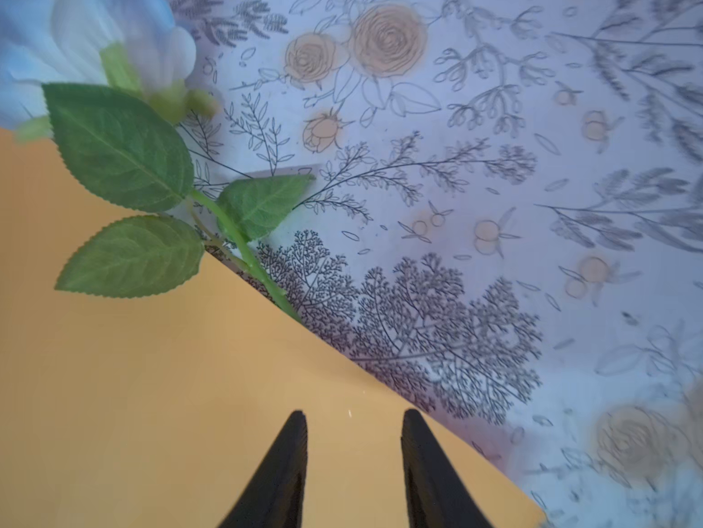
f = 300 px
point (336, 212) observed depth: 15.0 cm
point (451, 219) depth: 14.3 cm
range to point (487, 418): 13.3 cm
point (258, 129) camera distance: 15.9 cm
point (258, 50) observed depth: 16.4 cm
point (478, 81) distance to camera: 14.8 cm
